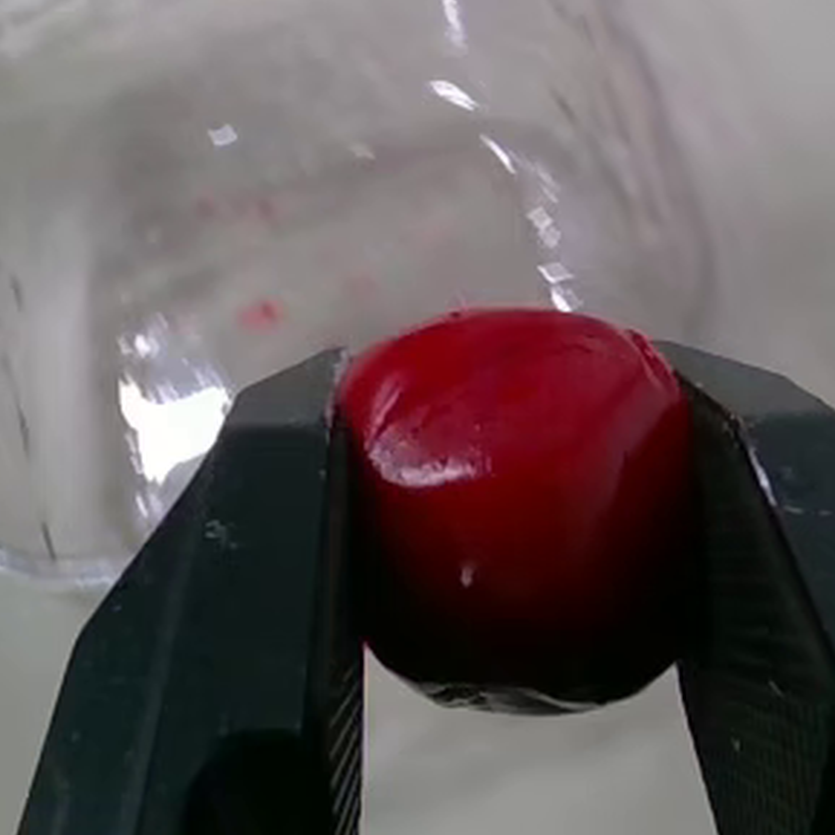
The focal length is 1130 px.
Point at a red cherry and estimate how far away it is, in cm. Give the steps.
Pixel: (524, 475)
Endpoints: (509, 309), (528, 710)
Apparent size = sqrt((528 - 509)**2 + (710 - 309)**2) = 401 px
True size ~ 2.8 cm
Depth = focal length * true size / apparent size = 1130 * 2.8 / 401 = 7.9 cm
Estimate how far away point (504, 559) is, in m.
0.073
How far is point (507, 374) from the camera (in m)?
0.079
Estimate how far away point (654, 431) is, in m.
0.078
